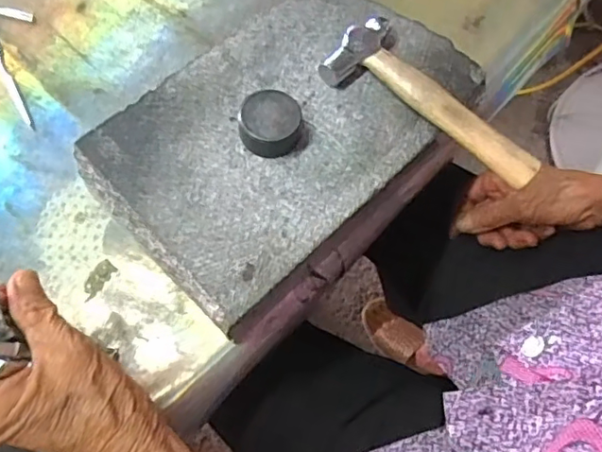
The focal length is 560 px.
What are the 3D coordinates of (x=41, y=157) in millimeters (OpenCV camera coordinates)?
(-190, -50, 411)

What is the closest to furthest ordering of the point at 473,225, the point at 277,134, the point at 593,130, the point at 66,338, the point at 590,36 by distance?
1. the point at 66,338
2. the point at 277,134
3. the point at 473,225
4. the point at 593,130
5. the point at 590,36

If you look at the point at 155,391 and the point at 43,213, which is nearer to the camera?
the point at 155,391

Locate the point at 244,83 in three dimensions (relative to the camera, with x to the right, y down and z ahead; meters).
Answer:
(-0.038, -0.095, 0.374)

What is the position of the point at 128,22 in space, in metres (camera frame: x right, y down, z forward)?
(-0.143, -0.169, 0.465)

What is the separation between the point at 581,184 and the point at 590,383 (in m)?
0.20

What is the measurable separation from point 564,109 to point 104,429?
3.545 ft

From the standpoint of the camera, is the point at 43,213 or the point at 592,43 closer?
the point at 43,213

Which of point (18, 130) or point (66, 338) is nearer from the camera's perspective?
point (66, 338)

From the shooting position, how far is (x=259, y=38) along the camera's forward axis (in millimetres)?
392

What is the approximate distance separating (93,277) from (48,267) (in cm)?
3.1

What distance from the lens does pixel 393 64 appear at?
37.2 cm

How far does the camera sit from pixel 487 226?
0.45 metres

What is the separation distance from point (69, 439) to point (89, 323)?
110 millimetres

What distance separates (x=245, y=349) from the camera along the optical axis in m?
0.37

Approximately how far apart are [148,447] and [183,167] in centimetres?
16.2

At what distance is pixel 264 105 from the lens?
0.34 metres

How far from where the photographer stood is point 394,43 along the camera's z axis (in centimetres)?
39.7

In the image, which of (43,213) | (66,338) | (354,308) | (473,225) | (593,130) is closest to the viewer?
(66,338)

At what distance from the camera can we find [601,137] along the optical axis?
1086 millimetres

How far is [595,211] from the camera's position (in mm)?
415

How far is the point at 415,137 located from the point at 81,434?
0.26m

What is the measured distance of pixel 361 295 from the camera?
96.1cm
